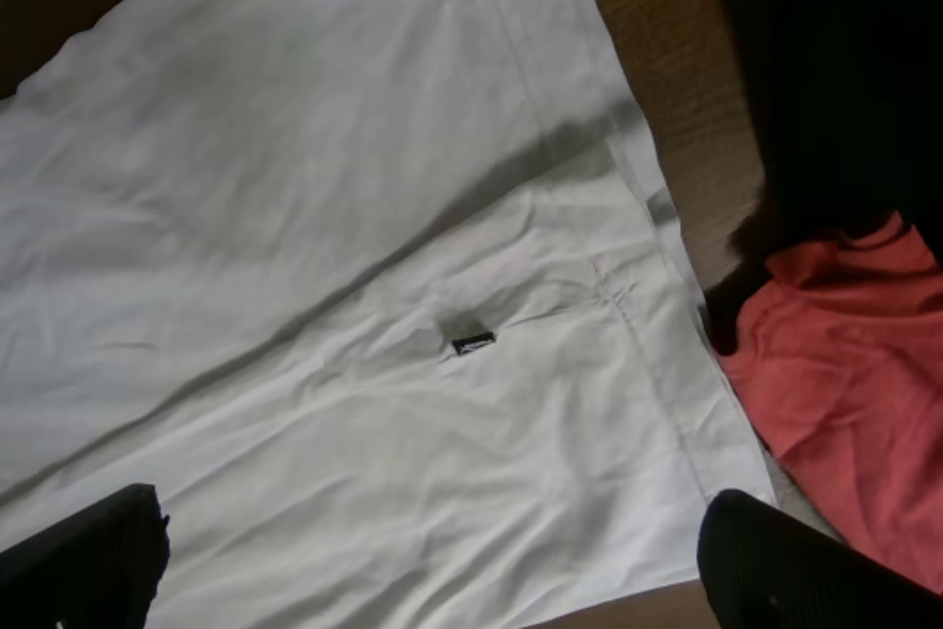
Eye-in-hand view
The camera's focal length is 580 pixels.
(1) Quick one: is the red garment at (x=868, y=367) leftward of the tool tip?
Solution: No.
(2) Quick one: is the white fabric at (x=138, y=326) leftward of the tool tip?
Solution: Yes.
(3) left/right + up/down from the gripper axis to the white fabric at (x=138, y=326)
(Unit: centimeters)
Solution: 12.8 centimeters to the left and 4.1 centimeters down.
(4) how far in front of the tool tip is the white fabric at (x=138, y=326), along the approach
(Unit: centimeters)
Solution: 15.1 centimeters.
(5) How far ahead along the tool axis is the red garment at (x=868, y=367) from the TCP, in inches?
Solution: 4.5 inches.
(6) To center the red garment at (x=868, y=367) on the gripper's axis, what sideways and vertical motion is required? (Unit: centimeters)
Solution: 16.2 centimeters to the right and 3.9 centimeters down.
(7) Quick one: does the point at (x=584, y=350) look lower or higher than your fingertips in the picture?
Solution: Higher.
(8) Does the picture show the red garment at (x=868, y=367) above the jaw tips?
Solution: Yes.
